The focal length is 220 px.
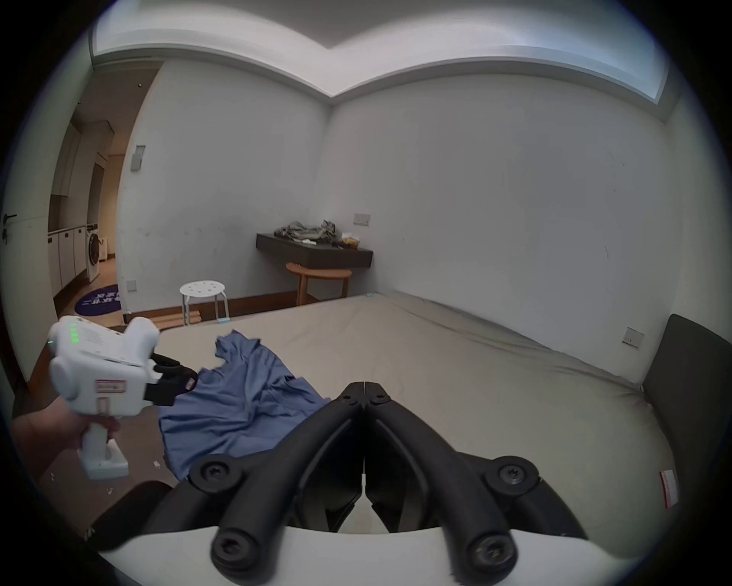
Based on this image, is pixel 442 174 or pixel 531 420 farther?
pixel 442 174

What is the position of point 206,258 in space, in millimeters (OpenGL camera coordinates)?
(-1401, 309, -1547)

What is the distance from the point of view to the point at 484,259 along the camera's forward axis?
3.906ft

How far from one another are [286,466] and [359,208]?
6.200 ft

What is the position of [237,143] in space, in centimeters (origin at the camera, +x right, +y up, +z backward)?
(-113.6, 131.9, -138.2)

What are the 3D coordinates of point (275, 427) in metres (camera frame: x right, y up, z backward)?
(-0.189, -0.279, -0.368)

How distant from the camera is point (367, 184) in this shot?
1688 millimetres

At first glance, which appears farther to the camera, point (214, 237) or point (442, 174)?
point (214, 237)

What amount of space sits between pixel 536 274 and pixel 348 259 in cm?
124.8

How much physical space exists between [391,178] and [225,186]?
1422 millimetres

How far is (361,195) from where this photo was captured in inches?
68.30

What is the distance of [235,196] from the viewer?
5.152 ft

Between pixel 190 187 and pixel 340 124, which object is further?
pixel 340 124

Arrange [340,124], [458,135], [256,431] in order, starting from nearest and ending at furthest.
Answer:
[256,431]
[458,135]
[340,124]

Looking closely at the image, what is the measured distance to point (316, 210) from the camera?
6.960 ft

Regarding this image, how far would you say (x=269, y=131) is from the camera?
1.542 m

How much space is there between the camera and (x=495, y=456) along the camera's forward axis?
343 mm

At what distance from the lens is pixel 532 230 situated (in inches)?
38.46

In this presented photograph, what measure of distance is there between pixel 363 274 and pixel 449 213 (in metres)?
0.866

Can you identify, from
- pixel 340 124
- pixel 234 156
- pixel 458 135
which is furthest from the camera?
pixel 340 124

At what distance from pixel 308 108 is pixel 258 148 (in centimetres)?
76.5

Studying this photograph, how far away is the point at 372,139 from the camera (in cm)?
159.2

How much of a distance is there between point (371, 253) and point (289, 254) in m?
0.640
